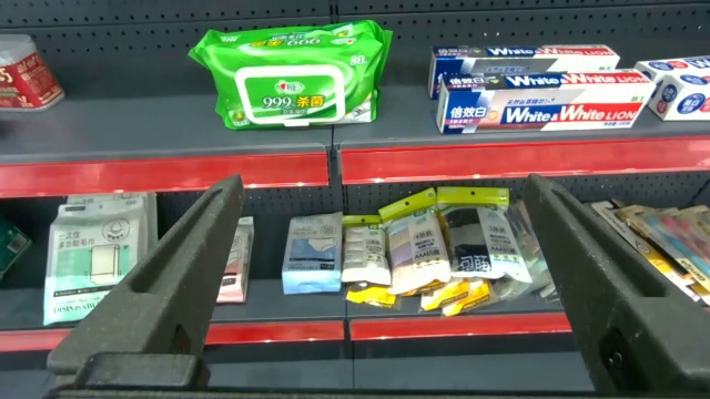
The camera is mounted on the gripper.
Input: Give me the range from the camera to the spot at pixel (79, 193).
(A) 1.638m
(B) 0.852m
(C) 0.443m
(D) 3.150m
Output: C
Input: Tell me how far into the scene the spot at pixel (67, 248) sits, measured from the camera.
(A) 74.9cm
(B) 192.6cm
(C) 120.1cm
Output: A
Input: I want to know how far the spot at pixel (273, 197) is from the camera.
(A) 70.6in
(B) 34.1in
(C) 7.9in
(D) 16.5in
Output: B
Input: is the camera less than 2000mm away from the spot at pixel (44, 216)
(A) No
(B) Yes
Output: B
